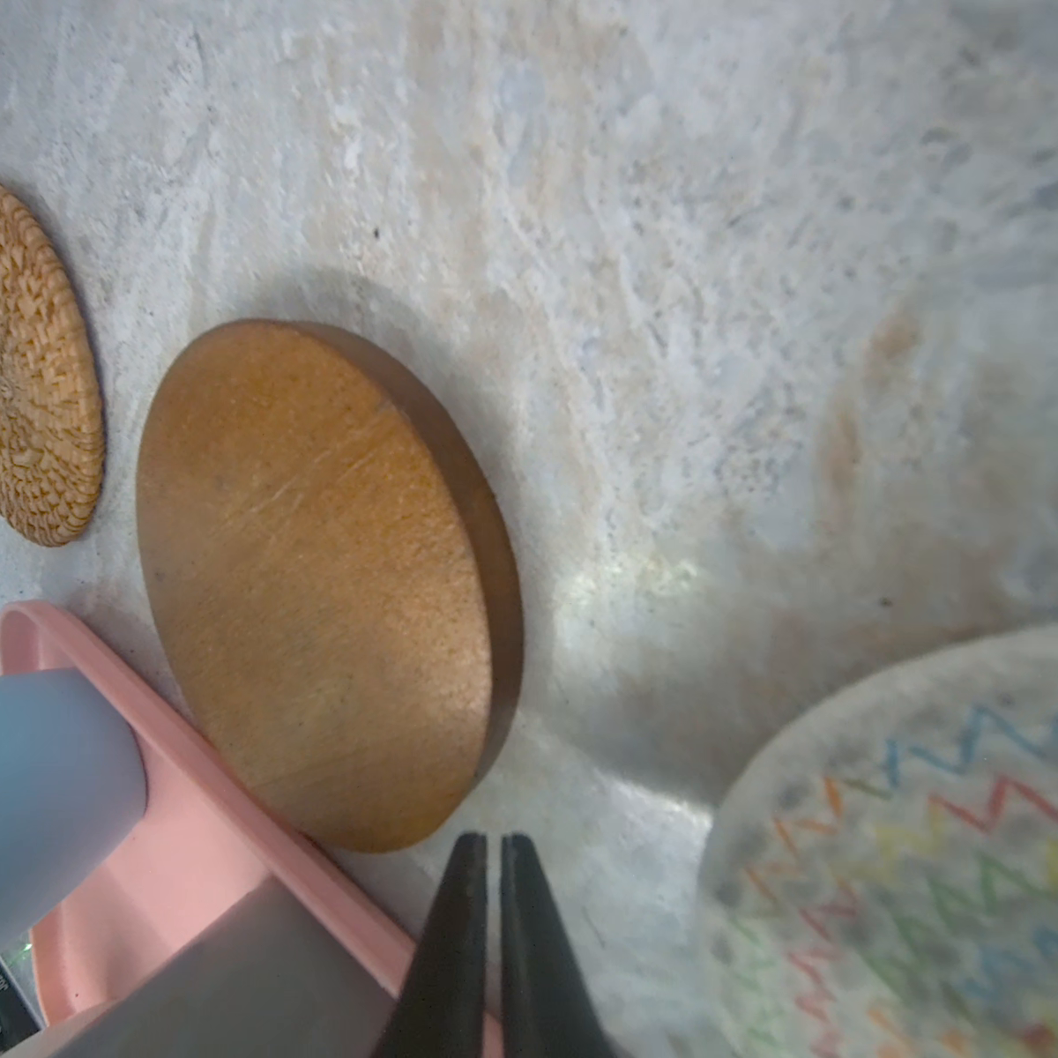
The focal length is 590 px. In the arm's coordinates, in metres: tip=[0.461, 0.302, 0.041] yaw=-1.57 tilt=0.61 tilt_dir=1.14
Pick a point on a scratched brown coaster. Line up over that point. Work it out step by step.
Scratched brown coaster: pixel (323, 538)
Going straight down, the gripper lands at: (545, 791)
Offset right in the picture ≈ -0.042 m
Offset up in the picture ≈ 0.043 m
Picture right, in the arm's axes = (cos(yaw), sin(yaw)) = (cos(-1.57), sin(-1.57)) = (0.001, -1.000)
Picture up, in the arm's axes = (-sin(yaw), cos(yaw)) = (1.000, 0.001)
Move = offset right × picture right + offset up × picture up = -0.042 × (0.001, -1.000) + 0.043 × (1.000, 0.001) = (0.043, 0.042) m
New position = tip + move = (0.461, 0.302) + (0.043, 0.042) = (0.504, 0.344) m
Distance to move = √(0.043² + 0.042²) = 0.060 m
Lined up before the move (within 0.02 m)? 0.060 ≥ 0.02, so no
